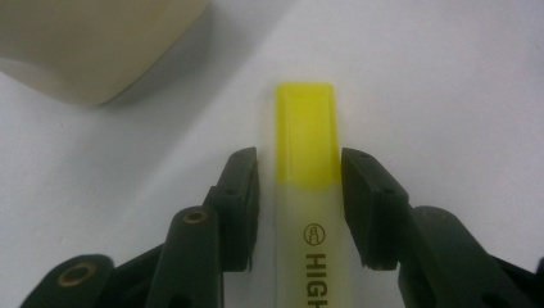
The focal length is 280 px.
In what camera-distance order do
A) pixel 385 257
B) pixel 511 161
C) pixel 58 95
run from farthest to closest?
pixel 511 161, pixel 58 95, pixel 385 257

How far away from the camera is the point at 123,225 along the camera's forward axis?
0.104m

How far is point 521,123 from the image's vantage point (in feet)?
0.407

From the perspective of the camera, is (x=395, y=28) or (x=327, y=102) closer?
(x=327, y=102)

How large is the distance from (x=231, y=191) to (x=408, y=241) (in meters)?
0.045

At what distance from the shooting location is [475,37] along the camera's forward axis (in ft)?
0.438

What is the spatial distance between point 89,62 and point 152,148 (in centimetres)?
3.7

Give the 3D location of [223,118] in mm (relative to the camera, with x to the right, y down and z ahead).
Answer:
(-20, -15, 116)

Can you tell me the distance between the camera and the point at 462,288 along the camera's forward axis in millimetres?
48

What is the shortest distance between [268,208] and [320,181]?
0.079 ft

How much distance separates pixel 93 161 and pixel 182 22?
66mm

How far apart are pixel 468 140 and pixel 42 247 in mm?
175

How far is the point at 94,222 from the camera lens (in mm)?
103

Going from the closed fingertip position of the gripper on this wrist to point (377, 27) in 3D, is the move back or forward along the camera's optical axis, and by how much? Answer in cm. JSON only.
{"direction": "forward", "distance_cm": 1.8}

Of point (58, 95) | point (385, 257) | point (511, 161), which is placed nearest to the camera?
point (385, 257)

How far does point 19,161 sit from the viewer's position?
0.106 metres

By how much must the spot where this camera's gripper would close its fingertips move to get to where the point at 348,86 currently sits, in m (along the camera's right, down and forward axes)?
(0.024, -0.037, 0.010)

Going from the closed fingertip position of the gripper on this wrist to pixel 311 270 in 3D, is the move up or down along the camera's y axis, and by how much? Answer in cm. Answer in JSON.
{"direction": "down", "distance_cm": 3.0}

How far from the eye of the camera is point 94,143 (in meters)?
0.110

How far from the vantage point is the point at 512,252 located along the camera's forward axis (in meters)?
0.110

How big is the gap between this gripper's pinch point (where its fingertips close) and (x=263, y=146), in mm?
17

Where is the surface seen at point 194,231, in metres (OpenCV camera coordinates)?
(-0.017, 0.017, 0.062)

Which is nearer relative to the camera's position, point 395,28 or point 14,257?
point 14,257

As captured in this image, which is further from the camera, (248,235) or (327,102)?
(327,102)

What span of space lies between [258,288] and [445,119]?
106 millimetres

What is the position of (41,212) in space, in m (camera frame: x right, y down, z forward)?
(-0.086, 0.022, 0.103)

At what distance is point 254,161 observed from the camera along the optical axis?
3.93 inches
